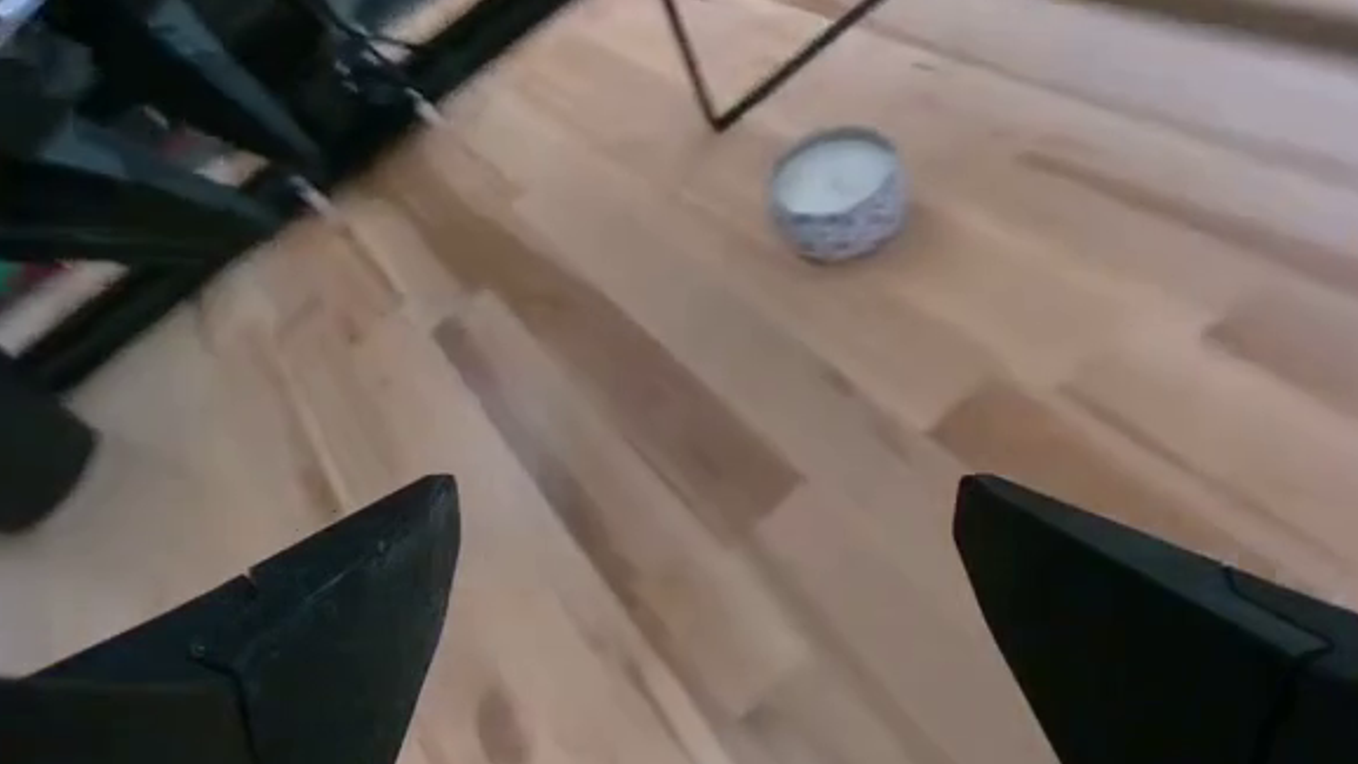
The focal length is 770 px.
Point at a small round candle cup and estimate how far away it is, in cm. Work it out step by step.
Location: (837, 179)
Edges: (774, 211), (904, 178)
Size in pixels = √((904 − 774)² + (211 − 178)²) = 134 px
Physical size ≈ 5.8 cm
Depth = focal length × physical size ÷ size in pixels = 770 × 5.8 ÷ 134 = 33.3 cm
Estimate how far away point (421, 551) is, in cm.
9.1
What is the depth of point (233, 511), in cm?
42.1
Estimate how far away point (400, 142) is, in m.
0.591
